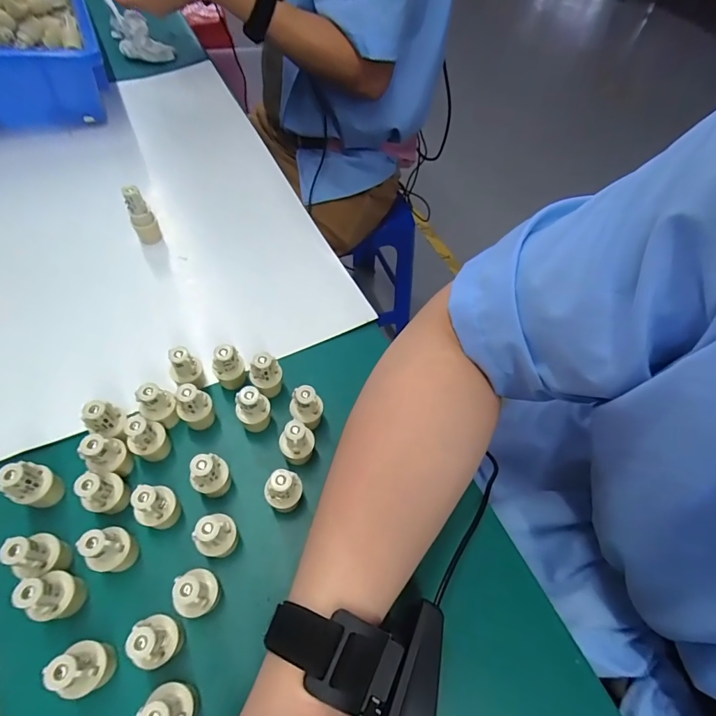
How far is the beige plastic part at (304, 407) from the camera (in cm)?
30.2
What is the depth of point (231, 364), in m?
0.306
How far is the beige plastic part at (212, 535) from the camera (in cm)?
25.4
